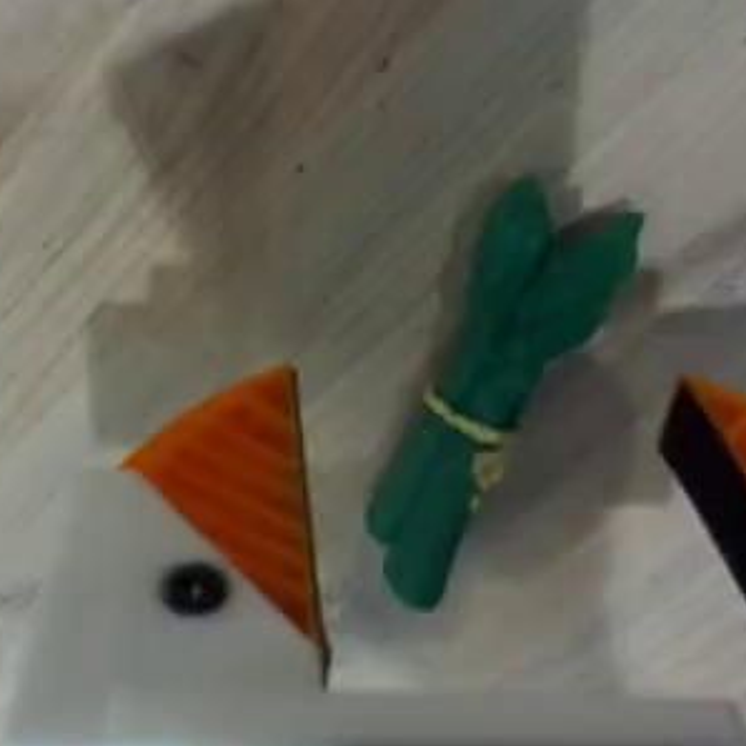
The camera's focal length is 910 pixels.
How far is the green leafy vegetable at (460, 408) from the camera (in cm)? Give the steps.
True span ≈ 8.7 cm
Edge pixels: (381, 544), (568, 225)
Span in the image = √((568 - 381)² + (544 - 225)²) = 370 px
Distance from the camera = focal length · true span / span in the image = 910 · 8.7 / 370 = 21.4 cm
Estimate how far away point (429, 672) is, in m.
0.264
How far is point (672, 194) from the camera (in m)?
0.206
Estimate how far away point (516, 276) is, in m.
0.191
